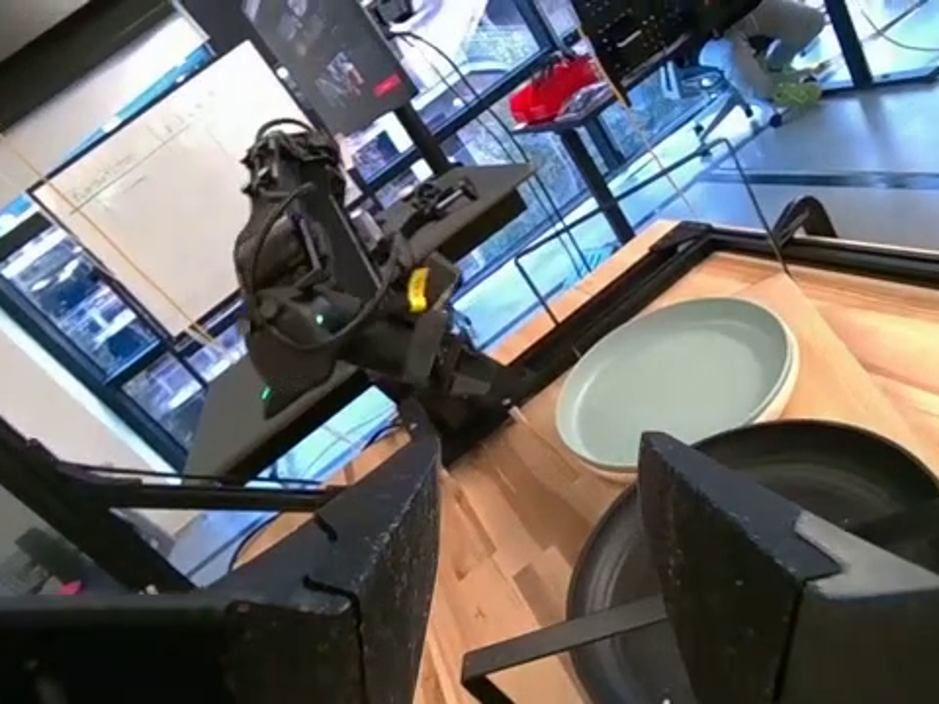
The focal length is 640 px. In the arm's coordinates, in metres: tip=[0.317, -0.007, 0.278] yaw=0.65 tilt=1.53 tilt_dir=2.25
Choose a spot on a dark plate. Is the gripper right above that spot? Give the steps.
Dark plate: pixel (838, 470)
Where the gripper would land: below the picture
Error right in the picture ≈ 0.073 m
Error up in the picture ≈ 0.197 m
Picture right, in the arm's axes = (cos(yaw), sin(yaw)) = (cos(0.65), sin(0.65)) = (0.796, 0.605)
Picture up, in the arm's axes = (-sin(yaw), cos(yaw)) = (-0.605, 0.796)
Move = error right · picture right + error up · picture up = 0.073 · (0.796, 0.605) + 0.197 · (-0.605, 0.796) = (-0.061, 0.201) m
Target = tip + move = (0.317, -0.007) + (-0.061, 0.201) = (0.256, 0.194) m
Length of the move = √((-0.061)² + 0.201²) = 0.210 m
Lined up (within 0.02 m)? 0.210 ≥ 0.02, so no
